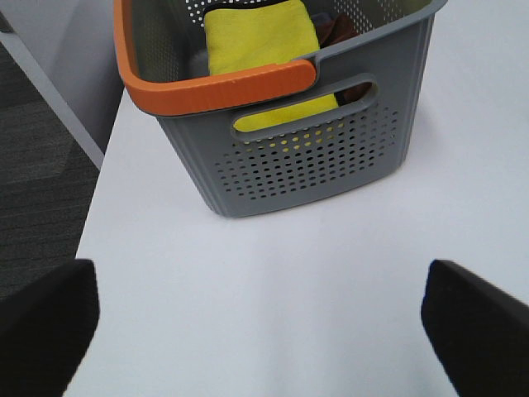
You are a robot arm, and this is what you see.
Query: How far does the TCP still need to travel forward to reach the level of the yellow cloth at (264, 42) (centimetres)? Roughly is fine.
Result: 41
